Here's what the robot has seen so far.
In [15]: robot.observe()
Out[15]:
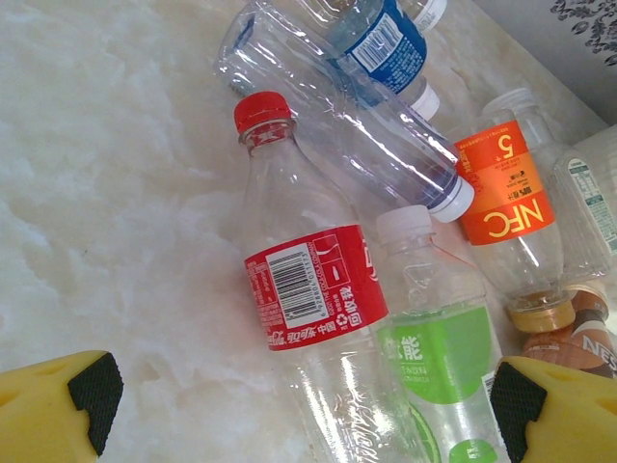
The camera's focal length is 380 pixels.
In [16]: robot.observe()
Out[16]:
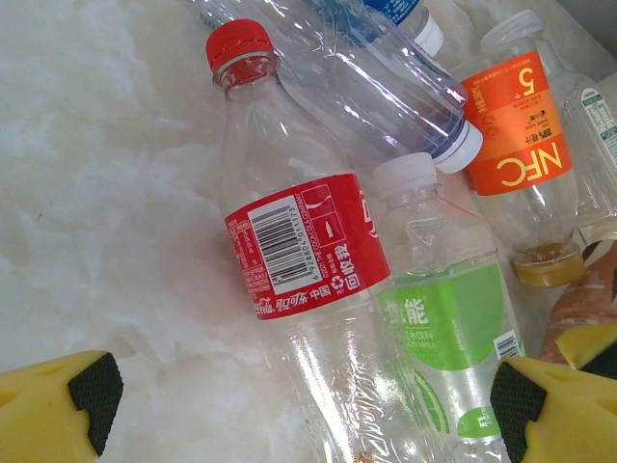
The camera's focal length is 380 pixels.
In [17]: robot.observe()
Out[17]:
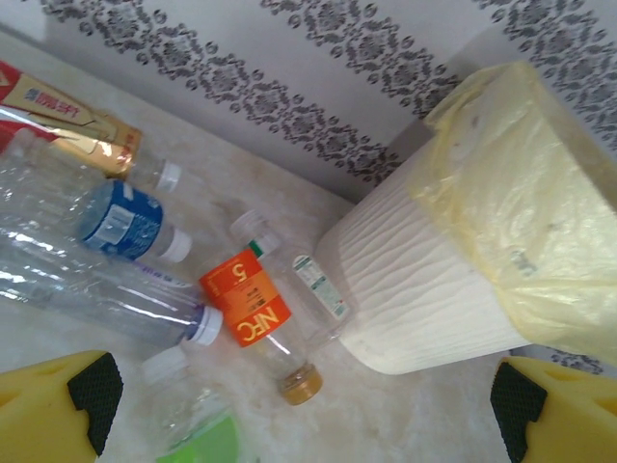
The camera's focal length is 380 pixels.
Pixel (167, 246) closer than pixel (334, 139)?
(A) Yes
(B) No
(A) Yes
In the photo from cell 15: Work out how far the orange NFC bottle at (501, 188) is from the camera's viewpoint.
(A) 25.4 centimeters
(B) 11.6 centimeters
(A) 25.4 centimeters
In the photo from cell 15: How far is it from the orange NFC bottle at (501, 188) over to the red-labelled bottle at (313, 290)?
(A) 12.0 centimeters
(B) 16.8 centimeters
(B) 16.8 centimeters
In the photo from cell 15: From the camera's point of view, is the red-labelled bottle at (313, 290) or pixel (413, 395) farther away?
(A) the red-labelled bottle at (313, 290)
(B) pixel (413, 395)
(B) pixel (413, 395)
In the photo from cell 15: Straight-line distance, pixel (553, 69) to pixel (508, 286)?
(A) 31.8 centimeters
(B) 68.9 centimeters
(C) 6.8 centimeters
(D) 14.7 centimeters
(A) 31.8 centimeters
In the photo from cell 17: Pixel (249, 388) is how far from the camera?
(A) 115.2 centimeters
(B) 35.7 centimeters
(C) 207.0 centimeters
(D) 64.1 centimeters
(B) 35.7 centimeters
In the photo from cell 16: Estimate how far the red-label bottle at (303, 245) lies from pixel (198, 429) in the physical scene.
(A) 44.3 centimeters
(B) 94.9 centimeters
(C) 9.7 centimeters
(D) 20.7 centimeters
(C) 9.7 centimeters
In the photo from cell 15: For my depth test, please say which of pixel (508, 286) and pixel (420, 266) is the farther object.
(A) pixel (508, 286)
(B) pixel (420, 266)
(A) pixel (508, 286)
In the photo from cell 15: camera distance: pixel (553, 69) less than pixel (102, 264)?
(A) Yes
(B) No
(B) No
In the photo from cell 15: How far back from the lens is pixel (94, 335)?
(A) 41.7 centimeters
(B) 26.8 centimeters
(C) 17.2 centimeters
(C) 17.2 centimeters
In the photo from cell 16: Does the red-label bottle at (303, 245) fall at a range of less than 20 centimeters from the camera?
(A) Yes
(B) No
(A) Yes
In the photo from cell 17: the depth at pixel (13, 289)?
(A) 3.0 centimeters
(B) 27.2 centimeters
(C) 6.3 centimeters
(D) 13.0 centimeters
(B) 27.2 centimeters
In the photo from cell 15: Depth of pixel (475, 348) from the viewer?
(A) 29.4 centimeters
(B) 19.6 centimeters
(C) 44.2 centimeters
(B) 19.6 centimeters
